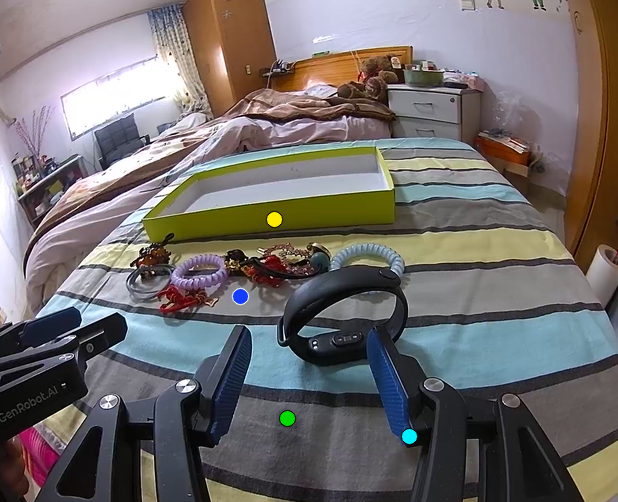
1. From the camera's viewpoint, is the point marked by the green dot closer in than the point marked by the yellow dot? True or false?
true
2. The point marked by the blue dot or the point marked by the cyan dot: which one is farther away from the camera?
Looks like the point marked by the blue dot.
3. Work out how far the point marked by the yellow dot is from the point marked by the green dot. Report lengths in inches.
It's about 7.1 inches.
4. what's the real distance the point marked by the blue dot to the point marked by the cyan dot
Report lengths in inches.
6.4 inches
